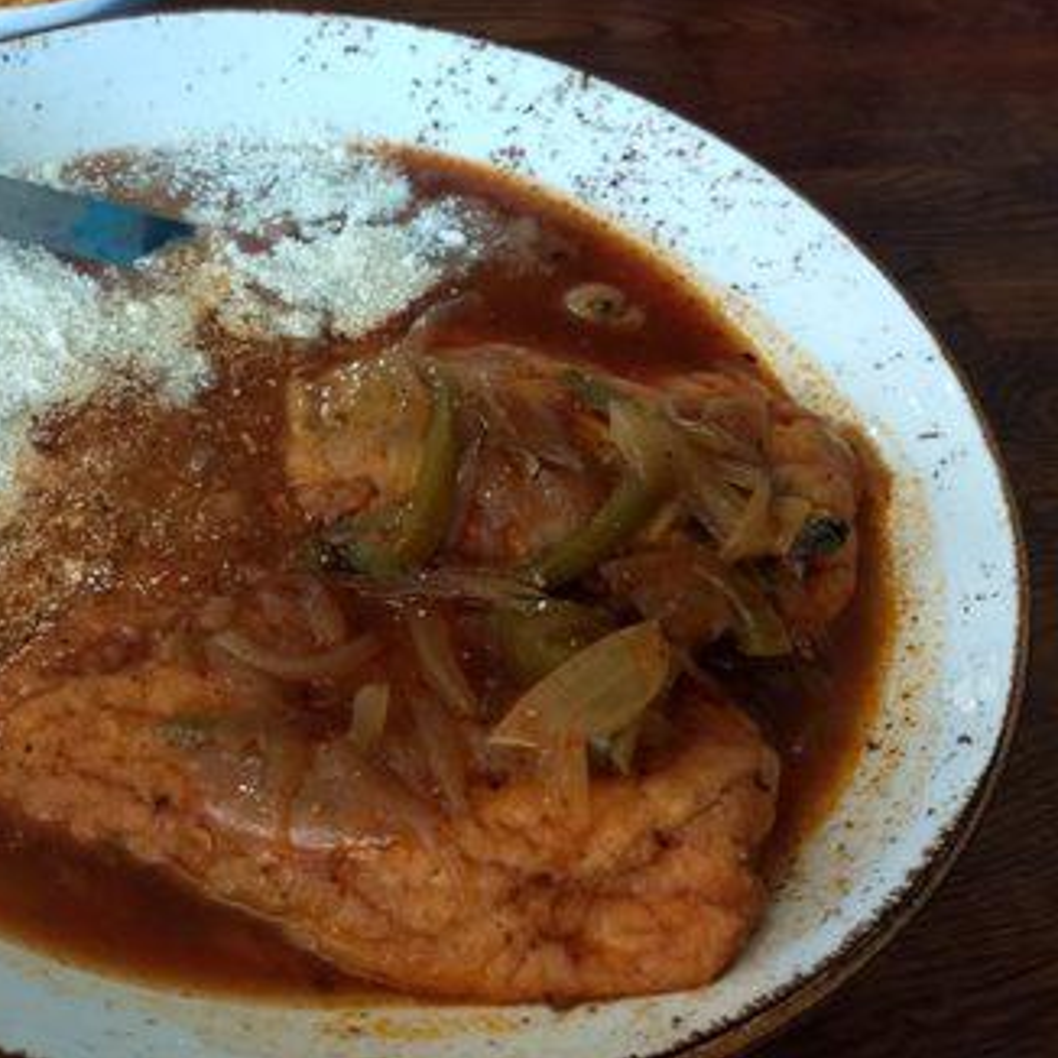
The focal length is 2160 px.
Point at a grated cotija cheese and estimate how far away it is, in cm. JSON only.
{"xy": [86, 339], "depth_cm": 49.7}
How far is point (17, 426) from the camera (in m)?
0.479
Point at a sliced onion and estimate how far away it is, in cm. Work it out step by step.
Pixel: (293, 660)
Opposite edges: (209, 650), (368, 660)
Span in the image = sqrt((368 - 209)^2 + (660 - 650)^2) = 159 px
Real span: about 3.1 cm
Distance from the camera = focal length * real span / span in the image = 2160 * 3.1 / 159 = 42.1 cm
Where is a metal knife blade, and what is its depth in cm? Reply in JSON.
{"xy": [63, 222], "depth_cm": 51.3}
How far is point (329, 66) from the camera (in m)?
0.545
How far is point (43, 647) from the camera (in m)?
0.437
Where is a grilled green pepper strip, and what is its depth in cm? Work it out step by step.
Pixel: (420, 504)
Opposite edges: (378, 576), (452, 391)
Span in the image = sqrt((452 - 378)^2 + (576 - 391)^2) = 199 px
Real span: about 4.1 cm
Distance from the camera = focal length * real span / span in the image = 2160 * 4.1 / 199 = 44.5 cm
